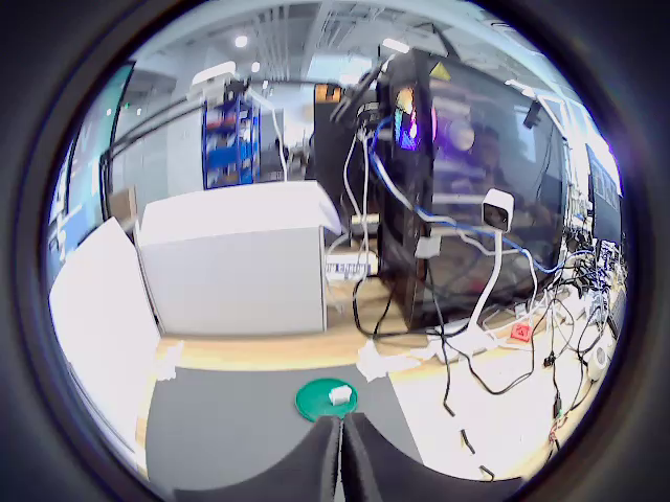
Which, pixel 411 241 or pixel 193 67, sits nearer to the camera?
pixel 411 241

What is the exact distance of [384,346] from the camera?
0.47 m

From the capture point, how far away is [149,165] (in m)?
3.19

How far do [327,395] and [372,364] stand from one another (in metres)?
0.10

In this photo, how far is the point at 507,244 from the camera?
0.46 meters

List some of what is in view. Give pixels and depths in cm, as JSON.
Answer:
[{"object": "lid", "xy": [315, 402], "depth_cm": 36.1}, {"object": "terminal", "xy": [340, 393], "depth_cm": 36.9}]

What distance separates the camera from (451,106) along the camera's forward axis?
34.6cm

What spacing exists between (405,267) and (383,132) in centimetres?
25.4

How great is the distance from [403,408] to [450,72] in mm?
499

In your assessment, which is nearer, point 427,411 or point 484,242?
point 427,411

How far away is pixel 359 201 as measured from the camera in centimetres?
57.0

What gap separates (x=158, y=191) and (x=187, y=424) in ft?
14.48

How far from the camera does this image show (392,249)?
572 millimetres

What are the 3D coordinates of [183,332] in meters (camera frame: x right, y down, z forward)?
(-0.305, 0.144, 0.489)

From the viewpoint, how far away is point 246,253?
0.44 meters

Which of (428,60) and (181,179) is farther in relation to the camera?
(181,179)

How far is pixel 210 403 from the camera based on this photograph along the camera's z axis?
340 millimetres

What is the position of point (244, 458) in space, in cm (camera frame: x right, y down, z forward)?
(-11.6, 24.8, 25.0)
